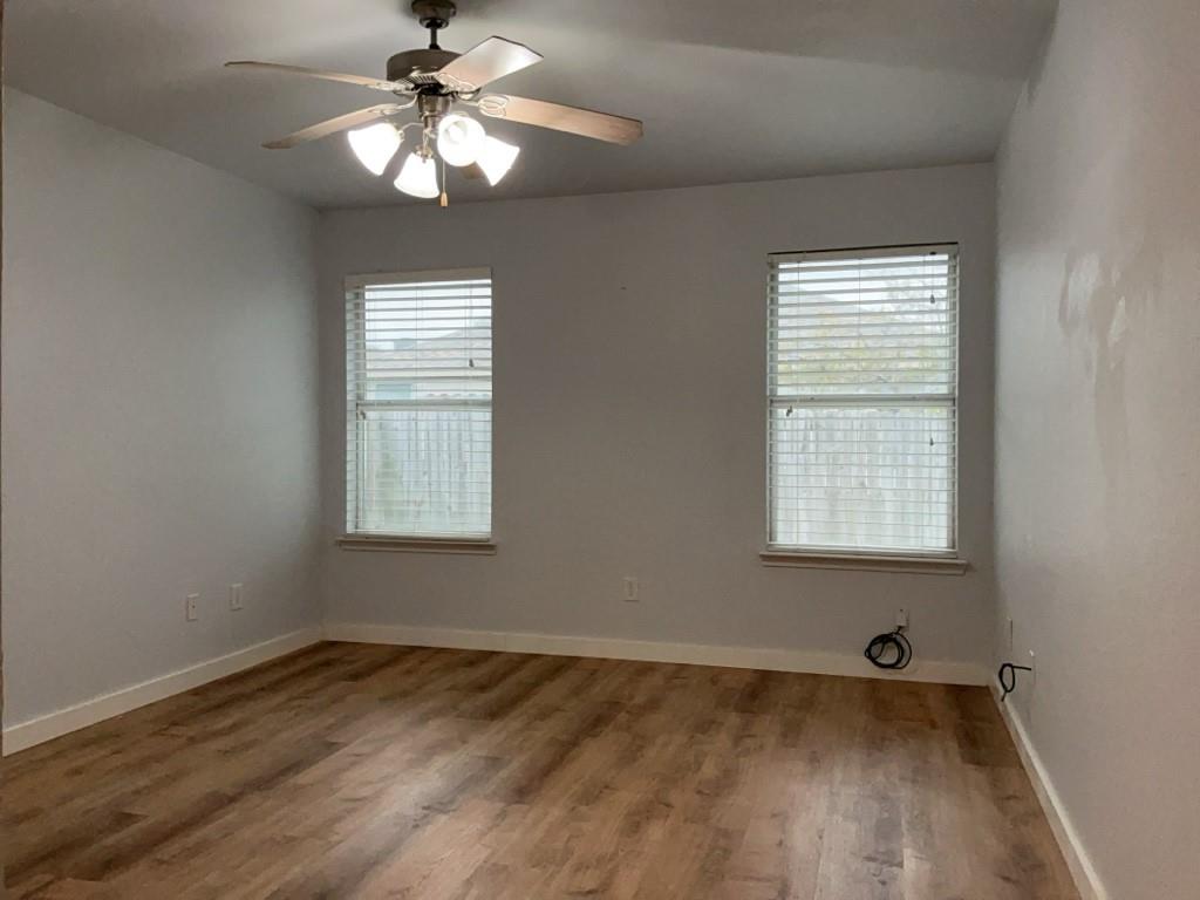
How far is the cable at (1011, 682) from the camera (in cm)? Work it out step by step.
Opposite edges: (1029, 666), (1001, 698)
Real size ≈ 14.5 cm
Size in pixels = sqrt((1029 - 1001)^2 + (698 - 666)^2) = 43 px
Focal length ≈ 940 px
Depth = focal length * real size / size in pixels = 940 * 14.5 / 43 = 317.0 cm
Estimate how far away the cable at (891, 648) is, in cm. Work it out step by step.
Opposite edges: (863, 651), (913, 651)
Real size ≈ 23.2 cm
Size in pixels = 913 - 863 = 50 px
Depth = focal length * real size / size in pixels = 940 * 23.2 / 50 = 436.2 cm
